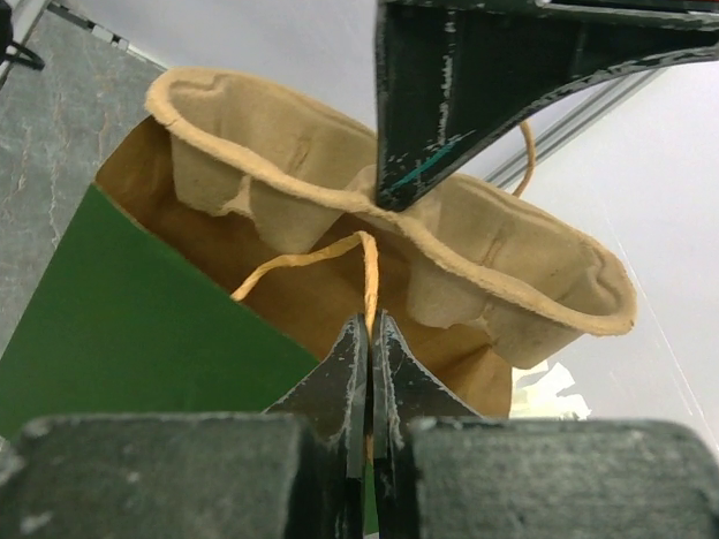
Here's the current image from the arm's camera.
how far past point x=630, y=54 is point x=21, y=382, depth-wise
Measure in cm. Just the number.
14.9
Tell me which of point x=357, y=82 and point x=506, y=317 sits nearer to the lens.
point x=506, y=317
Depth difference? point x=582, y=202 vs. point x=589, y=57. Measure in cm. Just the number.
64.7
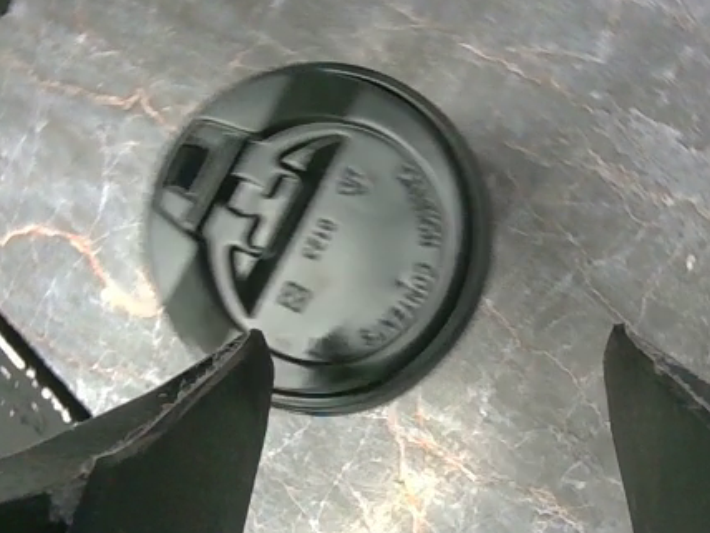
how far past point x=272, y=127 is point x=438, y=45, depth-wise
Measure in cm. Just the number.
9.4
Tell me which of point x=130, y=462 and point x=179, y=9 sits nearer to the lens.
point x=130, y=462
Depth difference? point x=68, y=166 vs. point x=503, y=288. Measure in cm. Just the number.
4.3
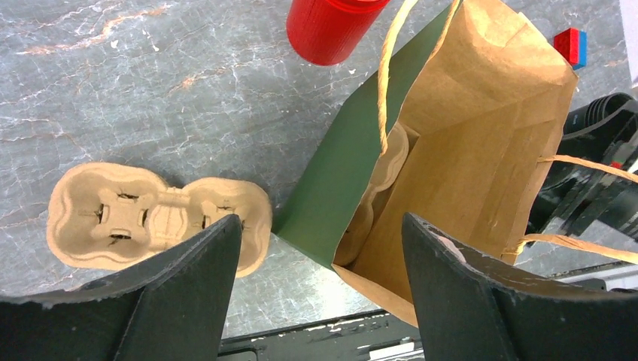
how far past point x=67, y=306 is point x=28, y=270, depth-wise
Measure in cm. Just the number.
31.2
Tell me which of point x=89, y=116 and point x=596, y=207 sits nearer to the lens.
point x=596, y=207
